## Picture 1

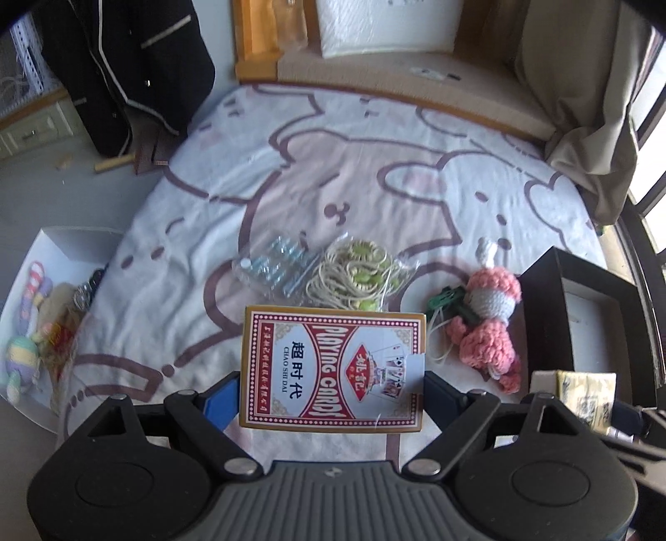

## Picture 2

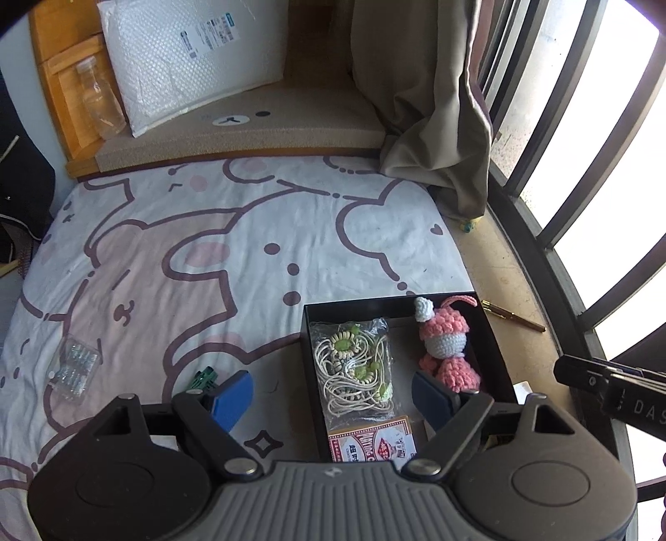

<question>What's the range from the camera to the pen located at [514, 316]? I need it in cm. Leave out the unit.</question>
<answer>45.4</answer>
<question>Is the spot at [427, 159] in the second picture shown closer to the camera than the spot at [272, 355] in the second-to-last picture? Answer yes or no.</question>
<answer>no</answer>
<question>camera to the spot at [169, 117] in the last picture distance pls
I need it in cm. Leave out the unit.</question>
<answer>47.8</answer>
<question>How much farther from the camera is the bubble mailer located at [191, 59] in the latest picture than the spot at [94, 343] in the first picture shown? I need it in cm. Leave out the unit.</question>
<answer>18.4</answer>
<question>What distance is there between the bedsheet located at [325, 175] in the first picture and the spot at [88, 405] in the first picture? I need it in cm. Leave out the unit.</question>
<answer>37.5</answer>
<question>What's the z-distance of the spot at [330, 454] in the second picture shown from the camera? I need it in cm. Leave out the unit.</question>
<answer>24.8</answer>
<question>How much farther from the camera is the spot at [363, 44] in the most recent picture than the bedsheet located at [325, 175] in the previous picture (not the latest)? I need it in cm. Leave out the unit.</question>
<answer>13.3</answer>
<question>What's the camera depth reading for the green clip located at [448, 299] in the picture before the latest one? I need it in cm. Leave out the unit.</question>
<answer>30.1</answer>
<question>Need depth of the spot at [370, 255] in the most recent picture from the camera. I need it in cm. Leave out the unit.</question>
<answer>43.6</answer>
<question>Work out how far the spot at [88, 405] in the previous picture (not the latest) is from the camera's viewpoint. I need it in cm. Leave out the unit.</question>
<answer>21.5</answer>
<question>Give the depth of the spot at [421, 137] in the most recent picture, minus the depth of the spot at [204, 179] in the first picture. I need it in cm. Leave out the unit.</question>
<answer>12.5</answer>
